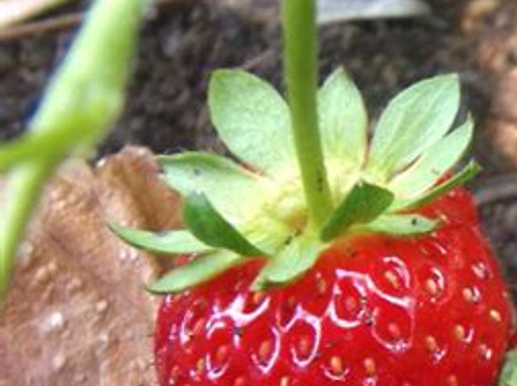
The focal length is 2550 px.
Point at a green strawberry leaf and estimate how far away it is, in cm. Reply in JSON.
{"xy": [342, 131], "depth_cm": 22.4}
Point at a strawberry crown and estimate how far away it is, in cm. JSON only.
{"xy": [274, 186], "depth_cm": 22.1}
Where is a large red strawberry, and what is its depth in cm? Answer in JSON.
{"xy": [332, 309], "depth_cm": 21.7}
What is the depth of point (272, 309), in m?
0.217
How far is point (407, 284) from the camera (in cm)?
21.8
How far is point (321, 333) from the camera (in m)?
0.216
